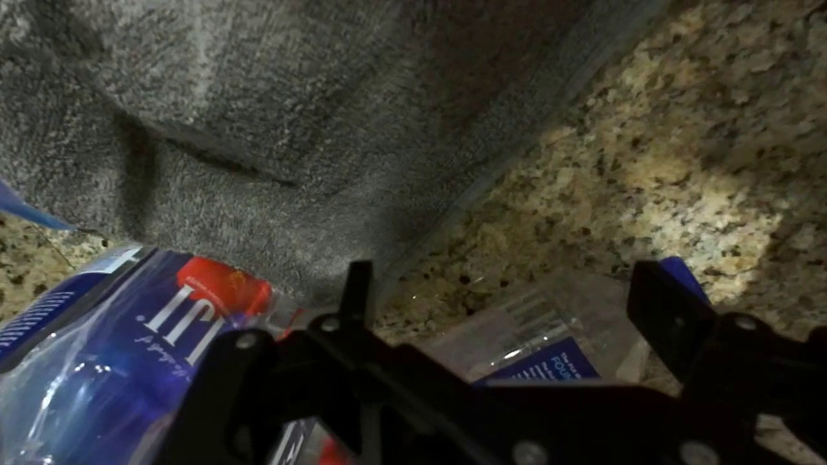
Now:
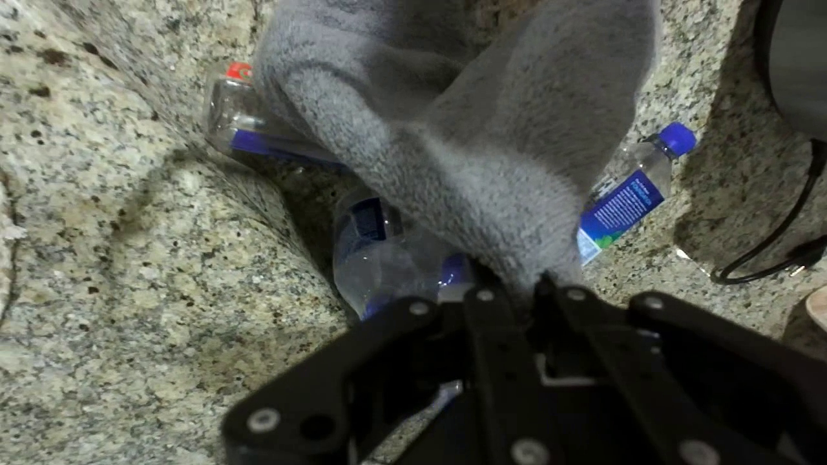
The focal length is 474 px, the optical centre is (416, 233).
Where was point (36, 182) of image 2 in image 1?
out of view
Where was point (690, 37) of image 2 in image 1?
[739, 99]
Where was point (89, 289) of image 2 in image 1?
out of view
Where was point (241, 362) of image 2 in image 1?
out of view
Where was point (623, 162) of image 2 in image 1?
[558, 307]
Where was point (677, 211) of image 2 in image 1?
hidden
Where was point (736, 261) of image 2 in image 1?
out of view
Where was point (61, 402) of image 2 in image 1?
out of view
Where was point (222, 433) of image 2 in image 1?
on the gripper
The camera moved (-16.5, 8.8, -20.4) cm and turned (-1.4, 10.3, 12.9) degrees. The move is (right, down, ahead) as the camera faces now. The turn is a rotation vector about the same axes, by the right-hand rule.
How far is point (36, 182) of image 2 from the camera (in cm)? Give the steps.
Same point in image 1: out of view, so can't triangulate
Depth ~ 31.1 cm
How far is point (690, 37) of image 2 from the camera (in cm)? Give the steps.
Same point in image 1: (739, 99)
Lens distortion: small
Without the rotation = (739, 99) rotated by (1.4, -10.3, -12.9) degrees = (595, 45)
Shift in x = 595 - 690 = -95 px
Pixels from centre = 595 - 416 = 179 px
Depth = (focal length * move right - pixels from centre * move ahead) / shift = (474 * (-16.5) - 179 * (-20.4)) / (-95) = (-7821 - (-3651.6)) / (-95) = -4169.4 / (-95) = 43.9 cm
